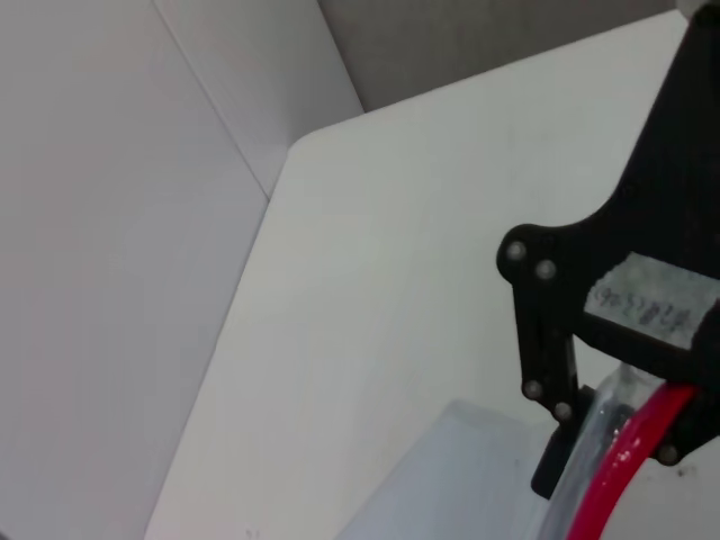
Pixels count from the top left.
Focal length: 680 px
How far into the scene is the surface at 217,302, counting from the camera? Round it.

Close to 52 cm.

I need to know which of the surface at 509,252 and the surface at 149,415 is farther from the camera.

The farther one is the surface at 149,415.

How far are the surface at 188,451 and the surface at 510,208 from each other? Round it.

They're about 27 cm apart.

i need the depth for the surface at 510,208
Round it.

Close to 48 cm.

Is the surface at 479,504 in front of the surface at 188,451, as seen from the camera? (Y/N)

Y

